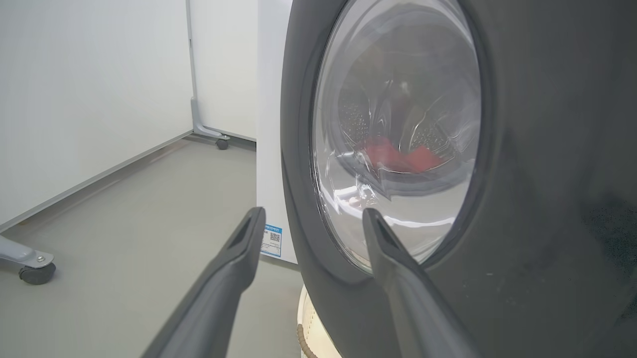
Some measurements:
<question>So which is further, the surface at column 170, row 234 or the surface at column 125, row 272?</question>
<answer>Of the surface at column 170, row 234 and the surface at column 125, row 272, the one sitting further away is the surface at column 170, row 234.</answer>
<question>Please estimate how far the surface at column 61, row 233 lies from the surface at column 140, row 224. In millimetres, please.</question>
<answer>The distance of the surface at column 61, row 233 from the surface at column 140, row 224 is about 174 millimetres.</answer>
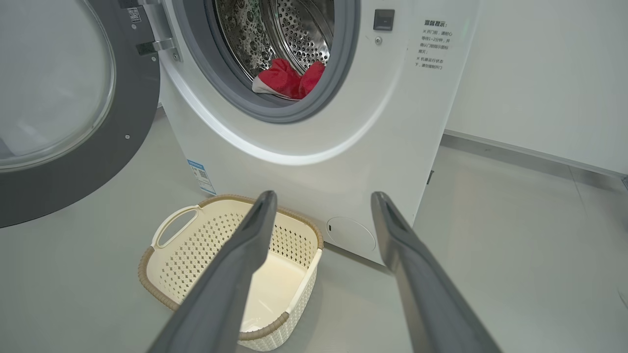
<question>So which is further, the surface at column 561, row 148 or the washing machine at column 314, row 166?</question>
<answer>Of the surface at column 561, row 148 and the washing machine at column 314, row 166, the one sitting further away is the surface at column 561, row 148.</answer>
<question>Please estimate how far the washing machine at column 314, row 166 lies from the surface at column 117, row 168. In millimetres, please.</question>
<answer>The distance of the washing machine at column 314, row 166 from the surface at column 117, row 168 is about 341 millimetres.</answer>
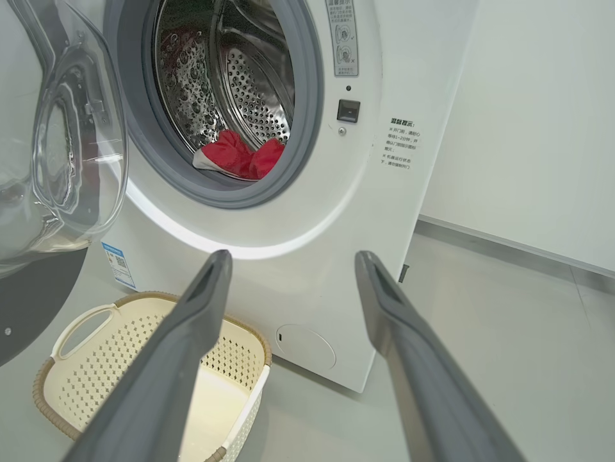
<question>So which is further, the surface at column 580, row 416 or the surface at column 472, row 261?</question>
<answer>Of the surface at column 580, row 416 and the surface at column 472, row 261, the one sitting further away is the surface at column 472, row 261.</answer>
<question>Please estimate how far the surface at column 472, row 261 lies from the surface at column 106, row 278. In millimetres, please.</question>
<answer>The distance of the surface at column 472, row 261 from the surface at column 106, row 278 is about 939 millimetres.</answer>
